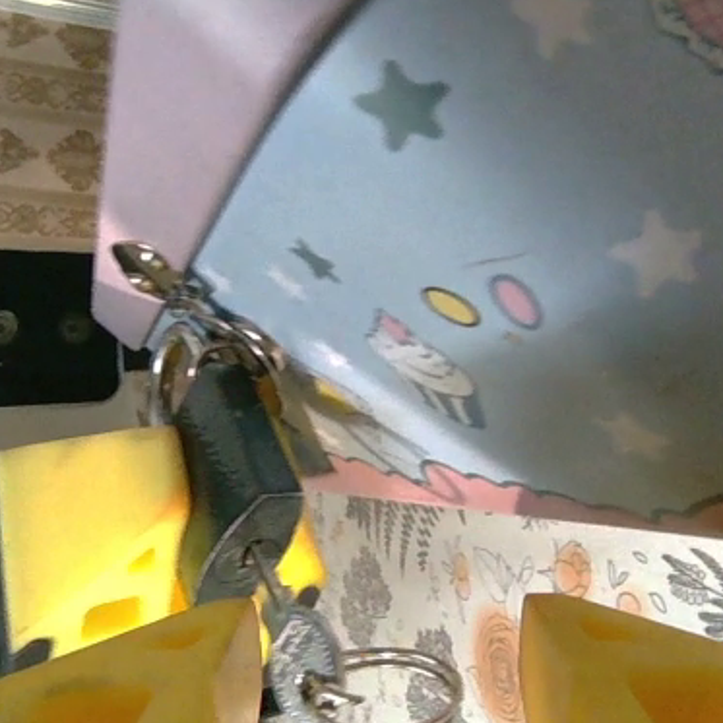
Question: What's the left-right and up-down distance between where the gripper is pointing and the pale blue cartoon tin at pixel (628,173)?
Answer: right: 18 millimetres / up: 59 millimetres

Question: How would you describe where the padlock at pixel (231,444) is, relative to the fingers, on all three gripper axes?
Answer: left: 23 millimetres / up: 11 millimetres / forward: 26 millimetres

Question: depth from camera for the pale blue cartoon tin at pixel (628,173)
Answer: 59 millimetres

